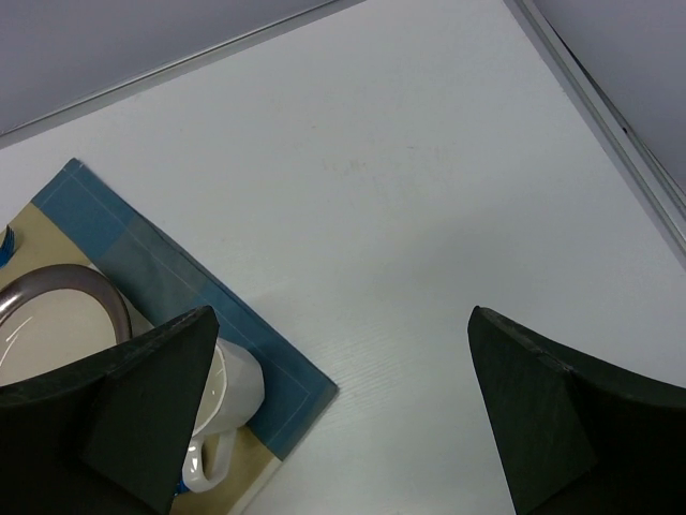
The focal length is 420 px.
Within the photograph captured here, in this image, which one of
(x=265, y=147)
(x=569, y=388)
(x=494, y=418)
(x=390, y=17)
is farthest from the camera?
(x=390, y=17)

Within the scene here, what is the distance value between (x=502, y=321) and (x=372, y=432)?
0.955 feet

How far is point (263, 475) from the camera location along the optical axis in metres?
0.38

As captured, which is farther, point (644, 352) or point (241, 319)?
point (241, 319)

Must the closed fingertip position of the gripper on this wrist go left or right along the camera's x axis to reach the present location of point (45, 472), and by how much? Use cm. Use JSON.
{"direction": "left", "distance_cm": 4.7}

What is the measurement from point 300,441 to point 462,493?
145mm

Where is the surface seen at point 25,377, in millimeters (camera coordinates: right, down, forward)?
(-339, 131, 450)

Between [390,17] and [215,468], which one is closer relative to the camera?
[215,468]

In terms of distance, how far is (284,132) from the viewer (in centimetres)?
50.9

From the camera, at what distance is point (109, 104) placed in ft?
1.93

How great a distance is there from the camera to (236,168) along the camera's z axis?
0.50m

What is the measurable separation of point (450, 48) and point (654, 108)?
22.7cm

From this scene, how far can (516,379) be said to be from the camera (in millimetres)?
106

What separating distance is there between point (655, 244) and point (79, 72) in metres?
0.72

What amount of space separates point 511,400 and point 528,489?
0.067ft

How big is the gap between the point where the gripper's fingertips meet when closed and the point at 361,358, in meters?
0.26

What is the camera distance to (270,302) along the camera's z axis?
0.44 m

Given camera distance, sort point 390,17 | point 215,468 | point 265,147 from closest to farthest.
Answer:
point 215,468 → point 265,147 → point 390,17

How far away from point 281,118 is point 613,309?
0.41 meters

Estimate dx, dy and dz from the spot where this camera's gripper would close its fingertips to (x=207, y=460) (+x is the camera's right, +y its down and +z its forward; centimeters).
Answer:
(-10.0, 13.4, 16.9)

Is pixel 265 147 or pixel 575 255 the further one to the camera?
pixel 265 147

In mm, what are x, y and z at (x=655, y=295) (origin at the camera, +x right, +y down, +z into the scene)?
(280, 35, 370)

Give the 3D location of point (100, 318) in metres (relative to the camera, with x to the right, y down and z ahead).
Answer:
(-0.259, 0.067, 0.453)

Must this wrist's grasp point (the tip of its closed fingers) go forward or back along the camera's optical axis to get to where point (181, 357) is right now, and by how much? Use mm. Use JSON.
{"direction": "back", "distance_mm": 30}

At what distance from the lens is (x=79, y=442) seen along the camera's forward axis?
7.5cm

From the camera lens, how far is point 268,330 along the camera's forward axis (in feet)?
1.39

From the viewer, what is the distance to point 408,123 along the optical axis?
0.48 m
